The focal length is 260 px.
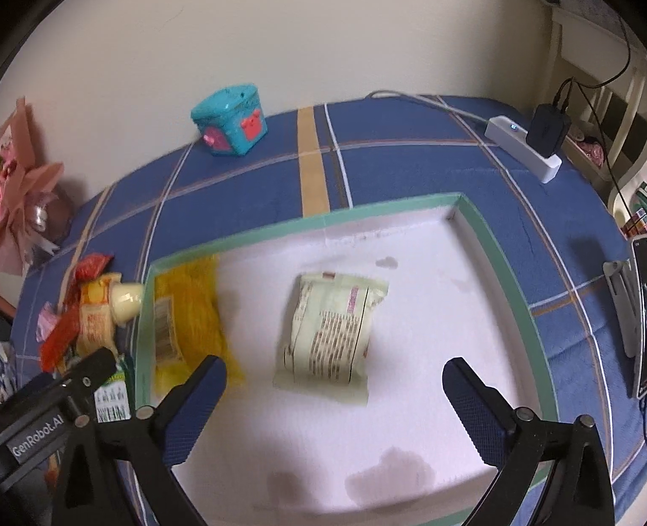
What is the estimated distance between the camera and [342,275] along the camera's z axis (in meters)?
0.19

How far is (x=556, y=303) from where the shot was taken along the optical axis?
15.9cm

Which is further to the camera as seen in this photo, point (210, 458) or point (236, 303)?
point (236, 303)

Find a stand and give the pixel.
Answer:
[625, 309]

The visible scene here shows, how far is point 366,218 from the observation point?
0.684ft

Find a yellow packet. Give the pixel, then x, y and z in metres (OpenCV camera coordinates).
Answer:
(188,318), at (-0.092, 0.036, 0.158)

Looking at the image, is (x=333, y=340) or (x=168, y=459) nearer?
(x=168, y=459)

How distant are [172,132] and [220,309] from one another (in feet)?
1.22

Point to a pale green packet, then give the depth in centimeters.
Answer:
(332, 330), 16.1 centimeters

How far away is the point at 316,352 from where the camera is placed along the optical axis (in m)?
0.16

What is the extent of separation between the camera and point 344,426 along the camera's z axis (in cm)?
14.4

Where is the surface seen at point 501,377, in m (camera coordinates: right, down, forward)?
(0.126, 0.080, 0.140)

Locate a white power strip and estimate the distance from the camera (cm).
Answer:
[525,148], 23.8 cm

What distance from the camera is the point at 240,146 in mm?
314

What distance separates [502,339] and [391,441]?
0.11 m

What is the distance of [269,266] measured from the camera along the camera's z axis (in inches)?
8.55

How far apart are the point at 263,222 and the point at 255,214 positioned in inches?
0.65

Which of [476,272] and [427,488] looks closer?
[427,488]

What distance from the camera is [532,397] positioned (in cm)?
12.0

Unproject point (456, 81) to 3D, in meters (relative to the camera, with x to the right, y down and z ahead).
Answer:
(0.236, -0.337, 0.345)

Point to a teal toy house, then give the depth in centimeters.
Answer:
(230, 121), 28.0 centimeters

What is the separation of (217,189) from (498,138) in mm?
377
